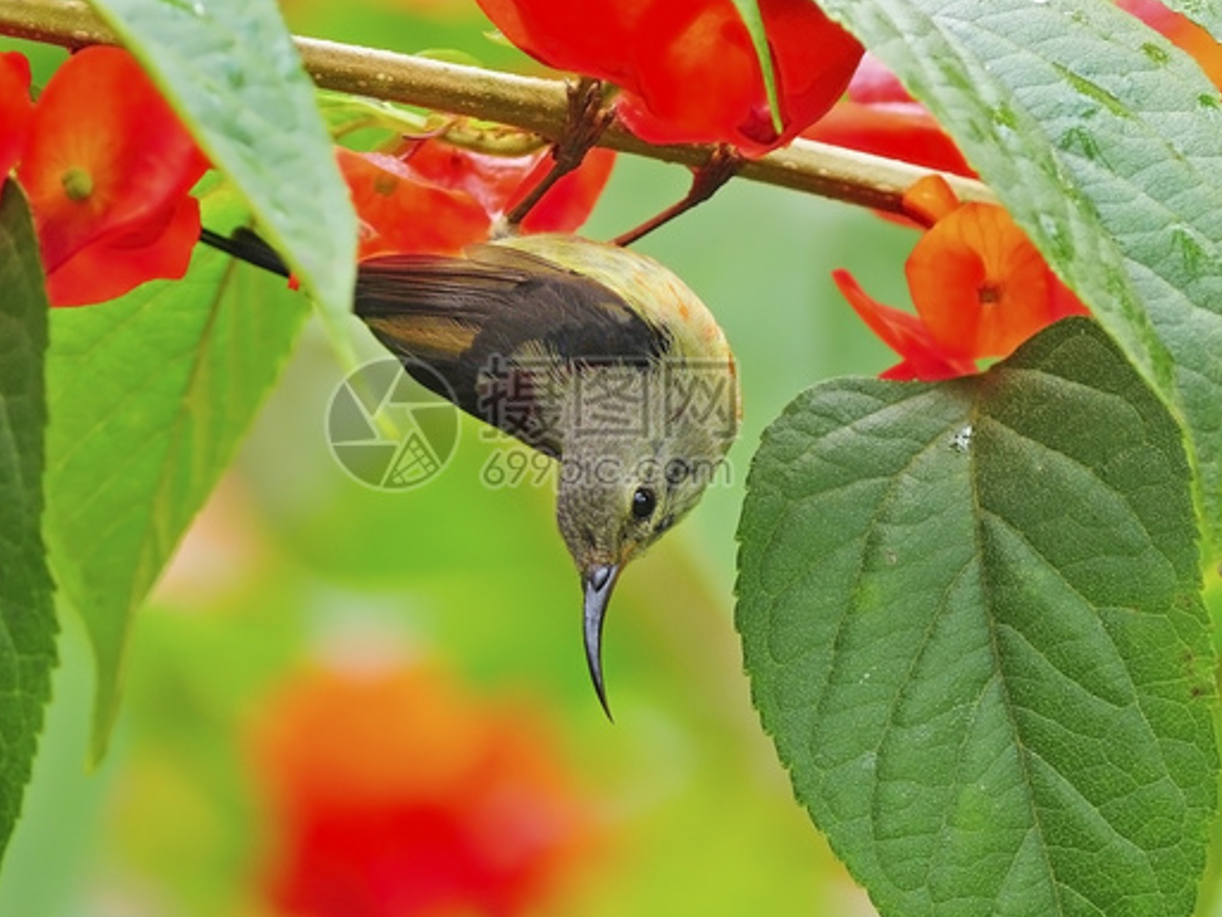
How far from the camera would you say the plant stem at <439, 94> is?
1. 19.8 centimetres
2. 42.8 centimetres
2

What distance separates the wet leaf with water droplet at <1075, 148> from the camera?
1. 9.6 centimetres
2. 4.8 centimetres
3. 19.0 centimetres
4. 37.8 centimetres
4

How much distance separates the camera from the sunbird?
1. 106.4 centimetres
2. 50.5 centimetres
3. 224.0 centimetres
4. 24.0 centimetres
2

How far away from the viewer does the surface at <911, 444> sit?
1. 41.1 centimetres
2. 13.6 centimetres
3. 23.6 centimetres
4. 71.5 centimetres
1

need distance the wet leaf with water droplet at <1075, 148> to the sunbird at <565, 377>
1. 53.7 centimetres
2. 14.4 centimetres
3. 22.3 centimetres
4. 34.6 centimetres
2

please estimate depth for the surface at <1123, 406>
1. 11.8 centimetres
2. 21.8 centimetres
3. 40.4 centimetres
3

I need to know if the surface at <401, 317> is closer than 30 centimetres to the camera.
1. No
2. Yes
1

